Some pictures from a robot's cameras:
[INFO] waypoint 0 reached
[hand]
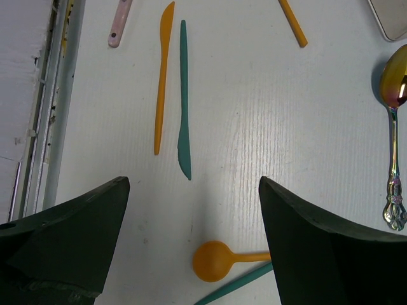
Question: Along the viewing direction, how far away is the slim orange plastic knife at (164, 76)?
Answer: 11.5 inches

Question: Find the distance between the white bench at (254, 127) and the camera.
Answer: 11.3 inches

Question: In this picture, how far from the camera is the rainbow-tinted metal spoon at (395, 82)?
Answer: 10.8 inches

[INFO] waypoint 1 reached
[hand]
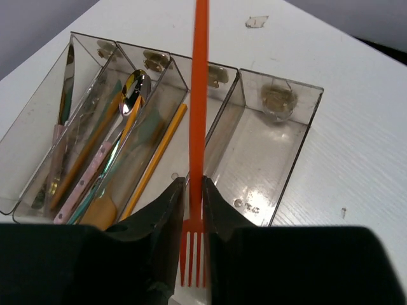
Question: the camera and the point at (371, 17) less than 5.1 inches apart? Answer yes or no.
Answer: no

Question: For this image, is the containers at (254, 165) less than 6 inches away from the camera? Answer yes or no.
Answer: no

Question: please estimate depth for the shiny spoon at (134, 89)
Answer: 12.4 inches

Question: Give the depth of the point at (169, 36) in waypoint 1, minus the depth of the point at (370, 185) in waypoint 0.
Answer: 3.5 inches

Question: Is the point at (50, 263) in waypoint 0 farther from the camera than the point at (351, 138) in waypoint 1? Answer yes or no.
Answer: no

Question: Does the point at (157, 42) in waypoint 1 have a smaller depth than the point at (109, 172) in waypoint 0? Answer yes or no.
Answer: no

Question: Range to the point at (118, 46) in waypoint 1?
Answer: 11.9 inches

